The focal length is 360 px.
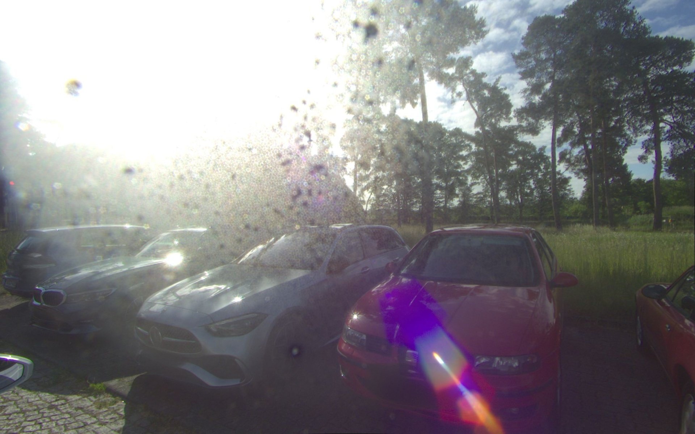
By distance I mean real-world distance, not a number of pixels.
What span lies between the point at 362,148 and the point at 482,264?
8264 mm

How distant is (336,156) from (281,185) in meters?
4.31

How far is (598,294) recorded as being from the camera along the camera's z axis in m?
5.28

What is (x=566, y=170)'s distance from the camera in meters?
45.8

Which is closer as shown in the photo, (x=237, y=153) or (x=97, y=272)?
(x=97, y=272)

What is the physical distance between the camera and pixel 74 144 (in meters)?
21.3

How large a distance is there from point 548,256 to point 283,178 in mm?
8359

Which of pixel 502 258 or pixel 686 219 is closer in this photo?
pixel 502 258

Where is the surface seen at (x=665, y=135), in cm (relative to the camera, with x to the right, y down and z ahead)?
(3290, -880, 3683)

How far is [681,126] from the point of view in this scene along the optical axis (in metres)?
34.5

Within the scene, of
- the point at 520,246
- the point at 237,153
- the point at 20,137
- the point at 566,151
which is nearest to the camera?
the point at 520,246

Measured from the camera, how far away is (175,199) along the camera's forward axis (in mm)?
32853

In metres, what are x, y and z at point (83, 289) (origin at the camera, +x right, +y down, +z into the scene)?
(-3.35, 0.80, 4.49)

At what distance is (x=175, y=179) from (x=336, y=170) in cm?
2551

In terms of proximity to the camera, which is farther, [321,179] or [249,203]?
[249,203]

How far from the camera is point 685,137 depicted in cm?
3469

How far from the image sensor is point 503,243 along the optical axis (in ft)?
12.2

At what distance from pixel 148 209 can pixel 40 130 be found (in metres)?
22.6

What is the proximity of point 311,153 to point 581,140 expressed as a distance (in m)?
39.6

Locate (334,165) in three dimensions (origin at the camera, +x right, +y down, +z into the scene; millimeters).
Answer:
(-546, -2300, 14665)

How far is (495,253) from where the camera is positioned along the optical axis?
5.19 metres

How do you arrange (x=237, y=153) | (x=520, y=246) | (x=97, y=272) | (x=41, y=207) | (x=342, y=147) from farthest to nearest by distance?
(x=41, y=207), (x=342, y=147), (x=237, y=153), (x=97, y=272), (x=520, y=246)

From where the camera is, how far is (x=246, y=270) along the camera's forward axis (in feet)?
13.7
